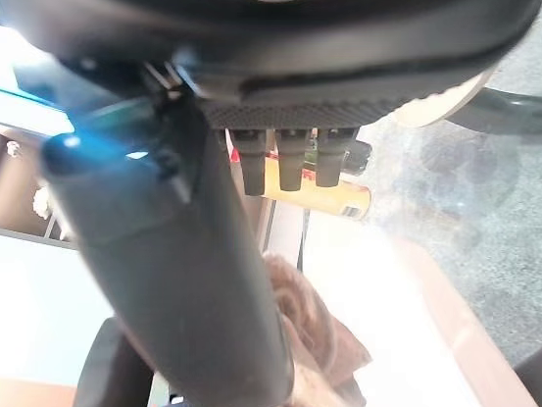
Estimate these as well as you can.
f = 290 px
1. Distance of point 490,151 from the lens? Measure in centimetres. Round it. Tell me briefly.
From where the picture was taken, point 490,151 is about 67cm away.
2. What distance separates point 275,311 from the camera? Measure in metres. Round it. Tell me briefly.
The distance from the camera to point 275,311 is 0.09m.
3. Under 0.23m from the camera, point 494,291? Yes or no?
No
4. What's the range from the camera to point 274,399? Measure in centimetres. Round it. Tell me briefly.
Looking through the camera, point 274,399 is about 9cm away.
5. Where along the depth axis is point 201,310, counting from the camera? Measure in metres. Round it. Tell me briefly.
Seen from the camera, point 201,310 lies at a depth of 0.07m.
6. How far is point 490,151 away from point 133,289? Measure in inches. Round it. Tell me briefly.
The distance from point 490,151 to point 133,289 is 32in.
